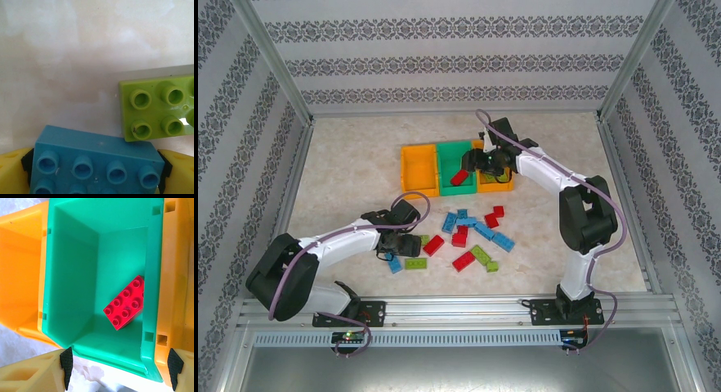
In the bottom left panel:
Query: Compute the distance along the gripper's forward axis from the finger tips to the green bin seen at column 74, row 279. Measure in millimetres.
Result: about 112 millimetres
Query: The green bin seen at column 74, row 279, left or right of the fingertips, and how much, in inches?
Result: 2.1 inches to the left
